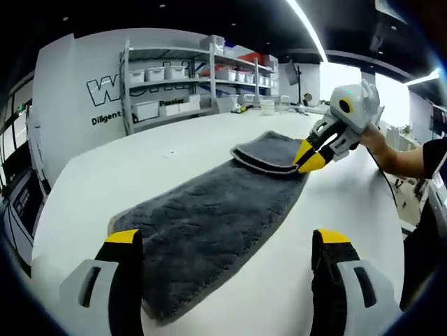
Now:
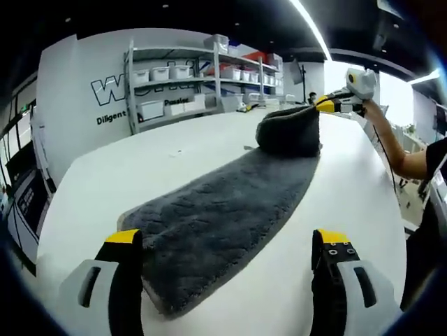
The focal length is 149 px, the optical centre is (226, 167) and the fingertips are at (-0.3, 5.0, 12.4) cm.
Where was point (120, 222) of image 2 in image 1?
[111, 224]
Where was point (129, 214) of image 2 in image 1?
[120, 217]
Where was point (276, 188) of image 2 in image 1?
[270, 190]
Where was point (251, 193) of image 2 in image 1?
[244, 195]
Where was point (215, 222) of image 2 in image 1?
[206, 225]
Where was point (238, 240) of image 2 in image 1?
[230, 244]
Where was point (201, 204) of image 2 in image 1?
[192, 207]
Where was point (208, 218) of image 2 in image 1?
[199, 221]
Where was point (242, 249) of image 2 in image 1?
[234, 254]
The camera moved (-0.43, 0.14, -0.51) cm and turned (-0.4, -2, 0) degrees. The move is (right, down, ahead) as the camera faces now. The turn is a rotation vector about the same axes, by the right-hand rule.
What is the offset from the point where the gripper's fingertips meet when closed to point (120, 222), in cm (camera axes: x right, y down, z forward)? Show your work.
In image 1: (111, 224)
Lens distortion: too large to triangulate
Estimated depth ≈ 15.9 cm
Right of the camera ≈ -14.9 cm
Down from the camera ≈ 7.7 cm
Offset = (right, down, depth) - fingertips = (-14.9, 7.7, 15.9) - (-0.3, 5.0, 12.4) = (-14.6, 2.7, 3.5) cm
Is that point where the fingertips would close? no
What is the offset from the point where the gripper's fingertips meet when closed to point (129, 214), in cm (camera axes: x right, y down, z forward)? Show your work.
In image 1: (120, 217)
Lens distortion: too large to triangulate
Estimated depth ≈ 17.5 cm
Right of the camera ≈ -14.2 cm
Down from the camera ≈ 6.8 cm
Offset = (right, down, depth) - fingertips = (-14.2, 6.8, 17.5) - (-0.3, 5.0, 12.4) = (-13.9, 1.8, 5.1) cm
Is that point where the fingertips would close? no
